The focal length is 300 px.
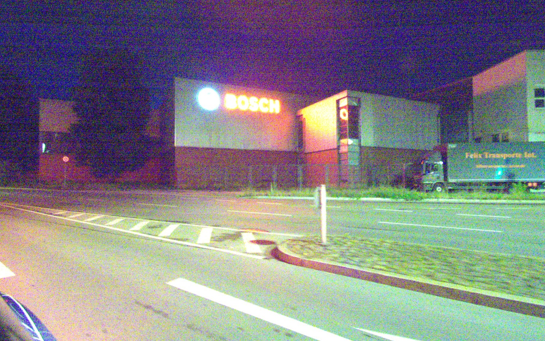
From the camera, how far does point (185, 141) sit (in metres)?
32.7

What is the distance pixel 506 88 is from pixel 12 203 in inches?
1488

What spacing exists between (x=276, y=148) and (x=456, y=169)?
789 inches

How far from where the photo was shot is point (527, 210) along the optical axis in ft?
40.1

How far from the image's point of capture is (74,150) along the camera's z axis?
3881cm

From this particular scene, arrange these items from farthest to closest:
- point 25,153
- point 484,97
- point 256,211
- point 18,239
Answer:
point 25,153 → point 484,97 → point 256,211 → point 18,239

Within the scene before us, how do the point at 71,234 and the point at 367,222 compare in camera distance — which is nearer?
the point at 71,234

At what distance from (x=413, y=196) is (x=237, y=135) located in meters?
22.4

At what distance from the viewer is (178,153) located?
32.4 m

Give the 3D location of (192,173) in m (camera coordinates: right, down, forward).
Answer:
(-8.74, 0.30, 32.91)

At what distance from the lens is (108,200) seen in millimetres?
18149

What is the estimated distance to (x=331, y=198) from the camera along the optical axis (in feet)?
58.7

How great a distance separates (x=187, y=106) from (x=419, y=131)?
2586 cm

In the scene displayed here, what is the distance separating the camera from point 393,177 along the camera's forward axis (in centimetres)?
3235

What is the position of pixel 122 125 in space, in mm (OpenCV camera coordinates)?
(-17521, -5084, 35133)

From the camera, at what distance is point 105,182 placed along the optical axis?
1705 inches

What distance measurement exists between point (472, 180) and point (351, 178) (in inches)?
407

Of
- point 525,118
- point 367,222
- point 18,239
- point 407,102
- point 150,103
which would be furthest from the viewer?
point 150,103

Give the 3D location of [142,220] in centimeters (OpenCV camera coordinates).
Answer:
(-427, 160, 997)

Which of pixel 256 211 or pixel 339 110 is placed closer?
pixel 256 211

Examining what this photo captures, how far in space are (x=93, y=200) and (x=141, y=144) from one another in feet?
70.1

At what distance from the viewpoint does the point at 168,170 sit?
120 feet

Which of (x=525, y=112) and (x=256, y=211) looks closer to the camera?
(x=256, y=211)
